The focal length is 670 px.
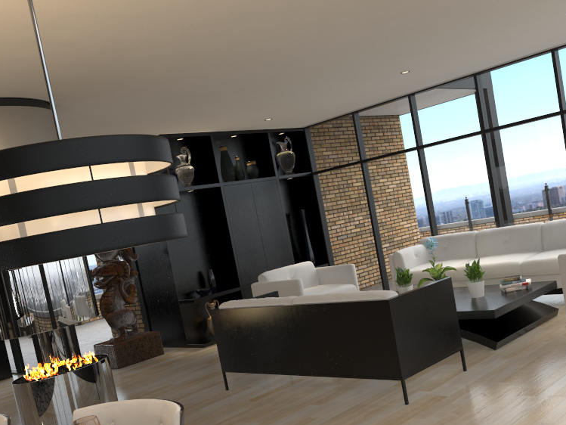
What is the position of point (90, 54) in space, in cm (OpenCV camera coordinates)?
(-128, -105, 467)

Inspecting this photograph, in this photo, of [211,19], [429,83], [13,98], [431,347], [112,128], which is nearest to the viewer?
[211,19]

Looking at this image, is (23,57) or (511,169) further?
(511,169)

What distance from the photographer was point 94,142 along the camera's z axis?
5.09 feet

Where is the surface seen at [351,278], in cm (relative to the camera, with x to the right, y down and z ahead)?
(82, 80, 799)

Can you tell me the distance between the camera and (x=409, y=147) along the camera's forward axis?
9.03m

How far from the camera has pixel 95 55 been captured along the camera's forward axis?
473 centimetres

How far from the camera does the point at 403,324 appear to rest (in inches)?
180

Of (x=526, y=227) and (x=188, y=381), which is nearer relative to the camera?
(x=188, y=381)

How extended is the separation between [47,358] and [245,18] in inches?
121

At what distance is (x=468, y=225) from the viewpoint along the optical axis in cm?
851

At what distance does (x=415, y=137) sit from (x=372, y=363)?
482cm

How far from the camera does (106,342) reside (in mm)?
8435

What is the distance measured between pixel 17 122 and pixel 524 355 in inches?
173

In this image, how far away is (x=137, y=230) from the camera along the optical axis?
158 cm

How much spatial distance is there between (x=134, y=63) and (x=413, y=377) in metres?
3.19

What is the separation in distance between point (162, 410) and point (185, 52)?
314cm

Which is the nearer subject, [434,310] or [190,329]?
[434,310]

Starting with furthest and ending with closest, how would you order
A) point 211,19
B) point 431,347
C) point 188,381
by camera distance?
point 188,381 > point 431,347 > point 211,19

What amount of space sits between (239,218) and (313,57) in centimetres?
369

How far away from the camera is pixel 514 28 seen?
6.13m

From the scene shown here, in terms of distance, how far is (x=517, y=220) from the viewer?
26.3 ft

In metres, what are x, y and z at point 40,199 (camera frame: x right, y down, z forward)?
(-0.53, -0.03, 1.51)
